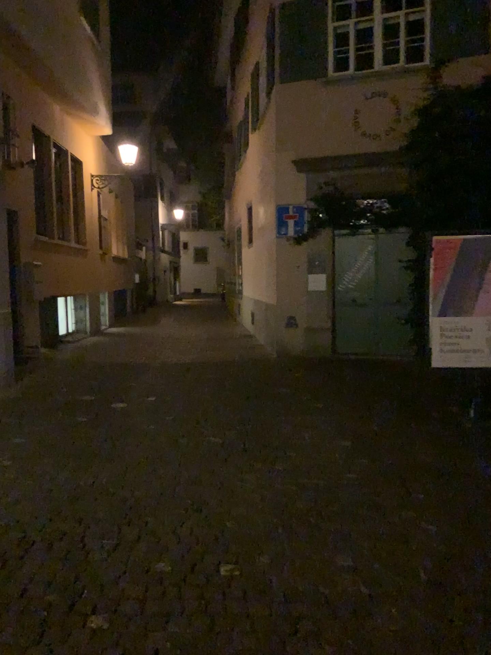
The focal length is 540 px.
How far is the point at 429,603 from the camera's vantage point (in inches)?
104

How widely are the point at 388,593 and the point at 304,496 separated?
1.15 metres

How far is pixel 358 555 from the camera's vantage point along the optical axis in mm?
3115

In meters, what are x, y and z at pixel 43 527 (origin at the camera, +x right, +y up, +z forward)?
(-1.20, -1.24, 3.26)

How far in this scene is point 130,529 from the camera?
327 cm

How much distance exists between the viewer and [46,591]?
264cm

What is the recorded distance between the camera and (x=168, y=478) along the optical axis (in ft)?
13.4

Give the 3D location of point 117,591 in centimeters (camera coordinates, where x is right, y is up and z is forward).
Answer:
(-62, -132, 266)

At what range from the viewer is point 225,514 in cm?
353

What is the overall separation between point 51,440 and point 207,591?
263 centimetres

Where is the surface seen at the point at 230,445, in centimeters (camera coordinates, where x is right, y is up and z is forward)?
(-13, -111, 484)

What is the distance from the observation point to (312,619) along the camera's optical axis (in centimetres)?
252

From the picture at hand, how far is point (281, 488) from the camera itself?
3.94 metres

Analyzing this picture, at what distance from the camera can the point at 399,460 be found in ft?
14.7
